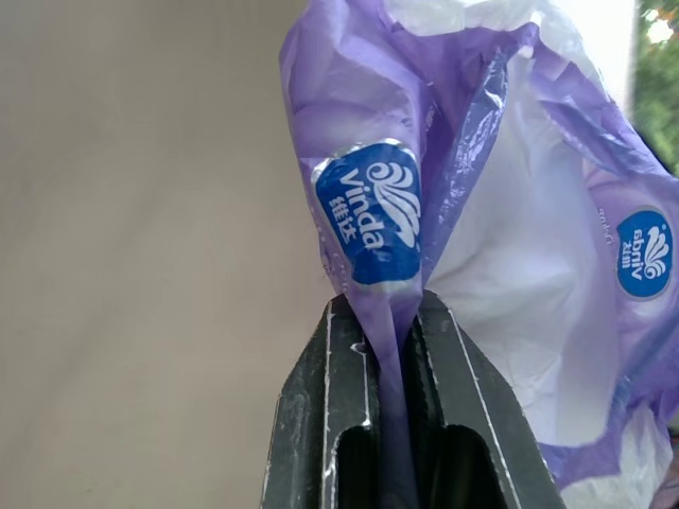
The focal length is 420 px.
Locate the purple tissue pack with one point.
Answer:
[499,212]

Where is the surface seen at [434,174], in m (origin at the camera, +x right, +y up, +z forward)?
(0.022, 0.018, 0.094)

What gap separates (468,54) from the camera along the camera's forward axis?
0.102 metres

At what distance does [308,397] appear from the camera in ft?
0.212

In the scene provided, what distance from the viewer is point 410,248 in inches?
2.72

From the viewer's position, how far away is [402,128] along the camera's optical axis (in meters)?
0.079

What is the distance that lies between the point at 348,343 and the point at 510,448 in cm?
2.8

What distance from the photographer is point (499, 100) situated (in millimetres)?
95

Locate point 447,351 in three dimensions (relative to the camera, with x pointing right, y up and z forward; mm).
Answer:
(18, -16, 67)

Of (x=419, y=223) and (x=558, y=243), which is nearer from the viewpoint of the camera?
(x=419, y=223)

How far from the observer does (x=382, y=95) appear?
0.274 ft

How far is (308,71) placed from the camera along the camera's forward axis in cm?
8.9

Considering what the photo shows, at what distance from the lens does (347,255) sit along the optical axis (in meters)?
0.071

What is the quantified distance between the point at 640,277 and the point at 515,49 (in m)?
0.081

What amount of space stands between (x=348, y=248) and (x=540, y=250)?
7.4 centimetres

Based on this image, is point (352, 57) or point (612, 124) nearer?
point (352, 57)

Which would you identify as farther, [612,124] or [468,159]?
[612,124]

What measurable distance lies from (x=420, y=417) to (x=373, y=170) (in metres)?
0.041
